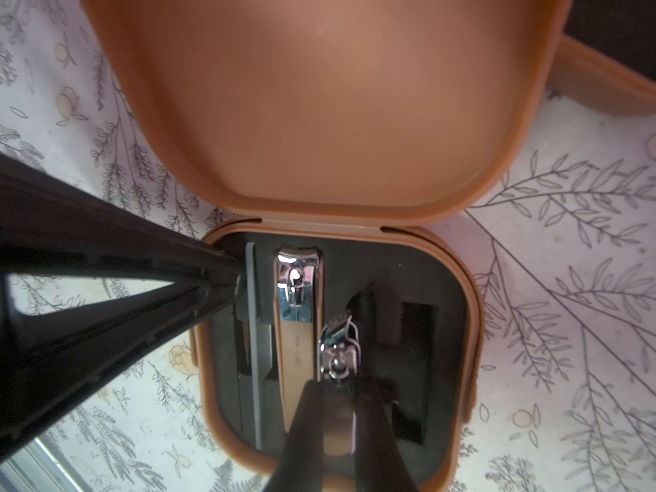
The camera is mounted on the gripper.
Between the spot at pixel [361, 156] and the spot at pixel [575, 418], the one that lies farther from the camera is the spot at pixel [575, 418].
The spot at pixel [351, 127] appears at a camera distance of 79 millimetres.
The spot at pixel [361, 156] and the spot at pixel [108, 187] are 127 millimetres apart.
The spot at pixel [469, 248] sits 100 millimetres from the camera.
The spot at pixel [216, 401] lies at roughly 129 millimetres from the camera.
The actual distance between the spot at pixel [216, 401] and the spot at pixel [575, 418] is close to 148 millimetres.
The distance from the spot at pixel [212, 368] to the spot at pixel [351, 127] is 111 millimetres.
